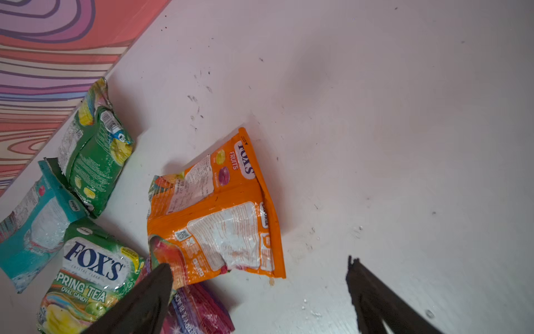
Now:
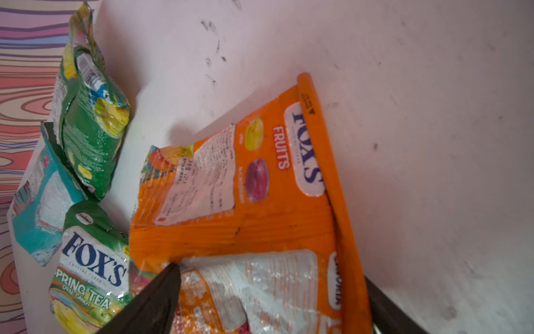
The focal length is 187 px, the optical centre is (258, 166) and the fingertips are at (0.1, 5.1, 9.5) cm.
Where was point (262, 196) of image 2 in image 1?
[227, 182]
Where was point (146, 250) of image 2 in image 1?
[166, 225]
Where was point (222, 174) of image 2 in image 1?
[206, 179]
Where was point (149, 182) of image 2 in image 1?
[157, 195]
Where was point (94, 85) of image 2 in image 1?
[112, 130]
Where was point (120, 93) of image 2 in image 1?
[130, 135]
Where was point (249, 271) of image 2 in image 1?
[223, 226]
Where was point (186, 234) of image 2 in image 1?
[190, 210]
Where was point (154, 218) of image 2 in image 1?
[165, 212]
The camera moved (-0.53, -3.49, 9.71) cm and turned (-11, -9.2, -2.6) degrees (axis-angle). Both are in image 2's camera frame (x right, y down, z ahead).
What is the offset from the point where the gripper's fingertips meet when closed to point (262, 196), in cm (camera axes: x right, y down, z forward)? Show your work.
In image 1: (227, 182)
Lens distortion: small
Corrected for the turn = (227, 182) rotated by (11, 9.2, 2.6) degrees = (257, 145)
Parallax in y = 145 - 196 = -51 px
Pixels from centre = 145 - 166 = -21 px
Depth = (focal length * move down - pixels from centre * move ahead) / parallax = (187 * (-3.49) - (-21) * 9.71) / (-51) = (-652.63 - (-203.91)) / (-51) = -448.72 / (-51) = 8.8 cm
Right of the camera = (x - centre x) * depth / focal length = (262 - 258) * 8.8 / 187 = 0.2 cm
Down from the camera = (y - centre y) * depth / focal length = (196 - 166) * 8.8 / 187 = 1.4 cm
Offset = (right, down, depth) - fingertips = (0.2, 1.4, 8.8) - (0.1, 5.1, 9.5) = (0.1, -3.7, -0.7) cm
Between the fingers? no
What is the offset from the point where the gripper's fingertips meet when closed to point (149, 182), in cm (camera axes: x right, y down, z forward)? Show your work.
In image 1: (157, 195)
Lens distortion: small
Corrected for the turn = (157, 195) rotated by (11, 9.2, 2.6) degrees = (193, 154)
Parallax in x = 193 - 149 = 44 px
Pixels from centre = 193 - 258 = -65 px
Depth = (focal length * move right - pixels from centre * move ahead) / parallax = (187 * (-0.53) - (-65) * 9.71) / 44 = (-99.11 - (-631.15)) / 44 = 532.04 / 44 = 12.1 cm
Right of the camera = (x - centre x) * depth / focal length = (149 - 258) * 12.1 / 187 = -7.1 cm
Down from the camera = (y - centre y) * depth / focal length = (182 - 166) * 12.1 / 187 = 1.0 cm
Offset = (right, down, depth) - fingertips = (-7.1, 1.0, 12.1) - (0.1, 5.1, 9.5) = (-7.2, -4.1, 2.6) cm
Between the fingers? no
